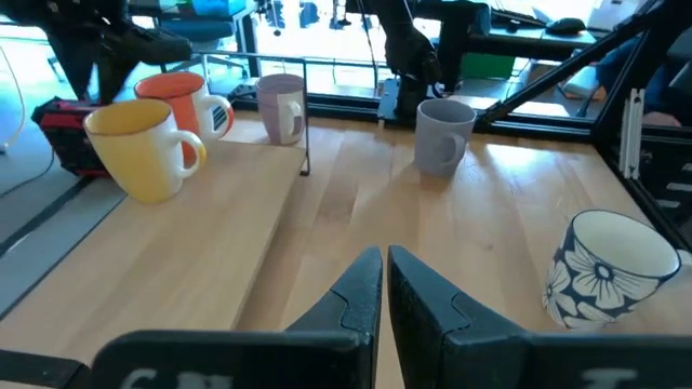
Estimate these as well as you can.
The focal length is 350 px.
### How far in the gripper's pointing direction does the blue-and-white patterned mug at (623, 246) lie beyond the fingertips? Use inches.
7.7in

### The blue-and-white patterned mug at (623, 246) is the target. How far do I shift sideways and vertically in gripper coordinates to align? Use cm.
right 24.8cm and down 9.9cm

